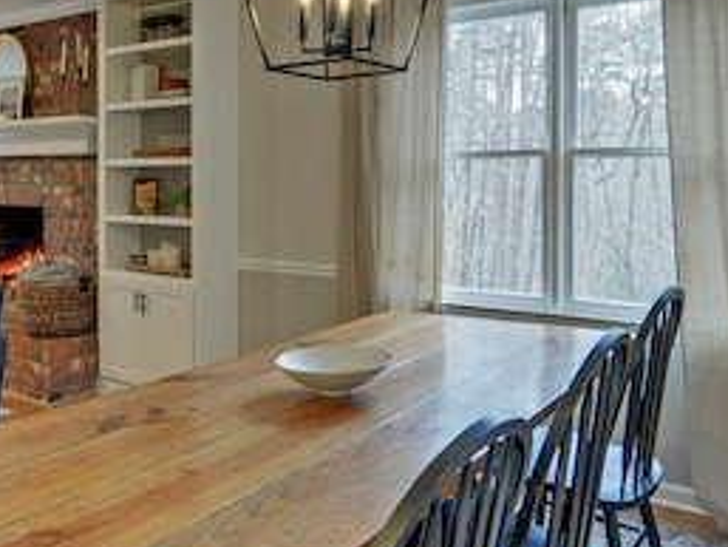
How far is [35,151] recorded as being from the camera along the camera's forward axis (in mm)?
5556

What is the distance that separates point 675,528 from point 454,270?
4.69ft

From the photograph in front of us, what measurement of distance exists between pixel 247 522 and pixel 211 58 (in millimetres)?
3612

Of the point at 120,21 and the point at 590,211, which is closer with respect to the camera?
the point at 590,211

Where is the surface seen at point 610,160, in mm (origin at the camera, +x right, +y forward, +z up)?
(1009, 3598, 465)

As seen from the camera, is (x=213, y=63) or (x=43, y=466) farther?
(x=213, y=63)

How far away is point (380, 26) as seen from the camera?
3902 millimetres

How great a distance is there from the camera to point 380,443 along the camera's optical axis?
169 centimetres

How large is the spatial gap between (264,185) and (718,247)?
7.56ft

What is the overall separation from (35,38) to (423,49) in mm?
3178

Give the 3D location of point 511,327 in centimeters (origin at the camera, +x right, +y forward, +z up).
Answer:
(50, 297, -19)

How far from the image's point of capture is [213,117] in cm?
452

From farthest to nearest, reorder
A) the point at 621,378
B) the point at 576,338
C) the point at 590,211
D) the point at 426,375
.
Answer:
the point at 590,211, the point at 576,338, the point at 426,375, the point at 621,378

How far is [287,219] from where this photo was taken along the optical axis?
4.48m

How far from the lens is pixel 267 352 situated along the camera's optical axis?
2.51 meters

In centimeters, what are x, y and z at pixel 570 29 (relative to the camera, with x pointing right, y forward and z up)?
(85, 364, 102)

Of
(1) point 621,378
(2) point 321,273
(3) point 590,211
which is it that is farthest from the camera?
(2) point 321,273

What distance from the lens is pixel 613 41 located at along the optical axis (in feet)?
11.7

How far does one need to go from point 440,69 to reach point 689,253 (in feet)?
4.30

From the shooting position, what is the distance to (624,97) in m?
3.56

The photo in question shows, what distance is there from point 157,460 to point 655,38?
2790mm

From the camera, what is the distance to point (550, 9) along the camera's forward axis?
3666mm

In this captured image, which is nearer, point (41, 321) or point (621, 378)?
point (621, 378)
